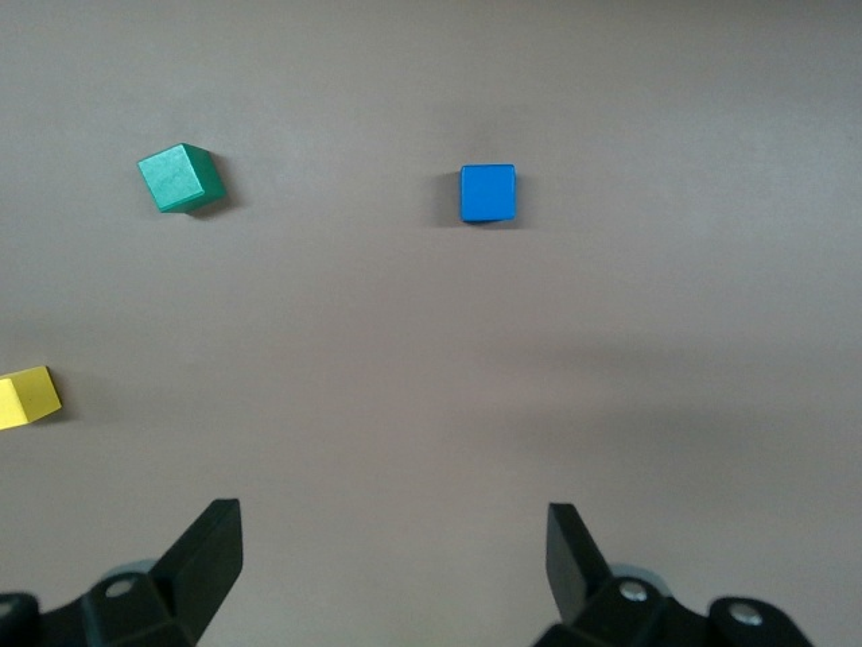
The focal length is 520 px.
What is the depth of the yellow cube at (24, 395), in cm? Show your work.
Real size ≈ 5.2 cm
Edge pixels: (19, 372), (31, 421)
Apparent size = √((31 - 19)² + (421 - 372)²) = 50 px
Depth = focal length × real size / apparent size = 520 × 5.2 / 50 = 54.1 cm
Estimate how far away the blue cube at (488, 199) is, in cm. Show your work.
Real size ≈ 5.1 cm
Edge pixels: (488, 165), (488, 221)
Apparent size = 221 - 165 = 56 px
Depth = focal length × real size / apparent size = 520 × 5.1 / 56 = 47.4 cm
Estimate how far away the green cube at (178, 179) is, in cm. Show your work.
Real size ≈ 6.3 cm
Edge pixels: (151, 192), (212, 164)
Apparent size = √((212 - 151)² + (192 - 164)²) = 67 px
Depth = focal length × real size / apparent size = 520 × 6.3 / 67 = 48.9 cm
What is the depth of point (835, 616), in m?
0.62
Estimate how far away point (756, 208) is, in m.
0.53
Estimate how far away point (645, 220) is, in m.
0.53
